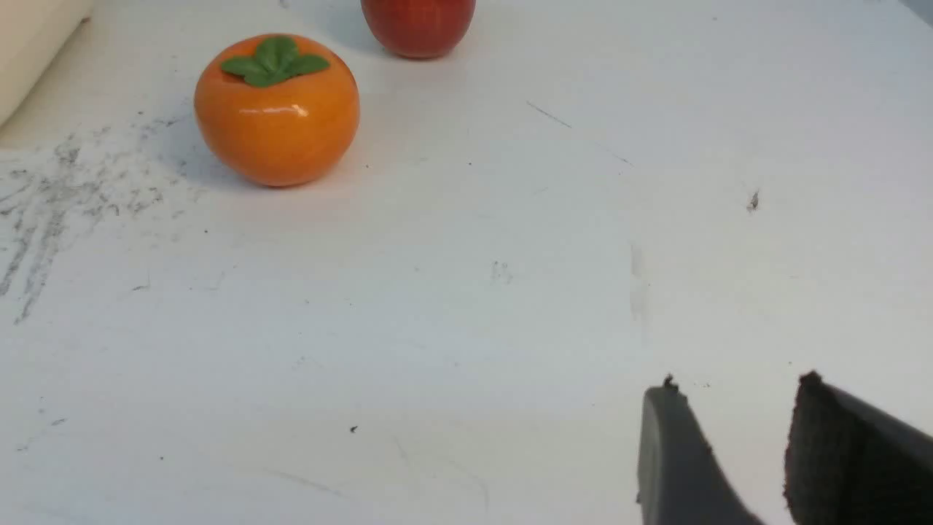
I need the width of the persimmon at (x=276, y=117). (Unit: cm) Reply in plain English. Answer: The persimmon at (x=276, y=117) is roughly 8.1 cm across.
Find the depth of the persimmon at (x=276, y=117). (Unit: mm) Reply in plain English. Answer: From the lens, the persimmon at (x=276, y=117) is about 321 mm away.
